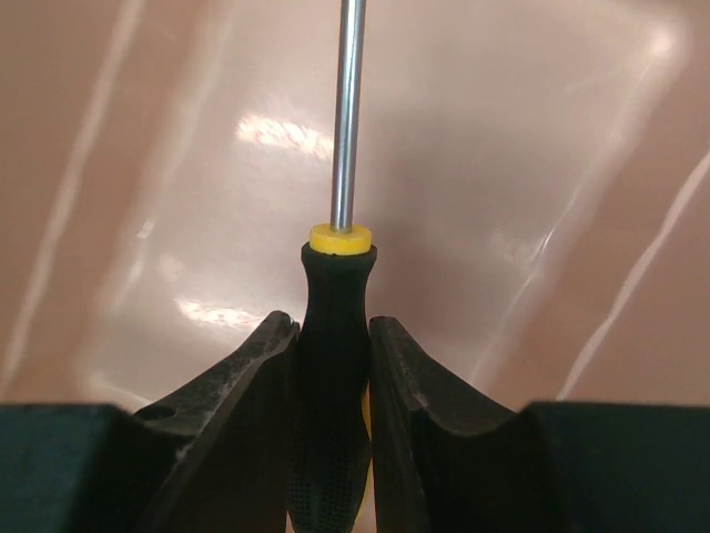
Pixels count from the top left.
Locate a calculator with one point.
Not in this picture
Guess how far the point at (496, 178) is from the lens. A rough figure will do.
18 centimetres
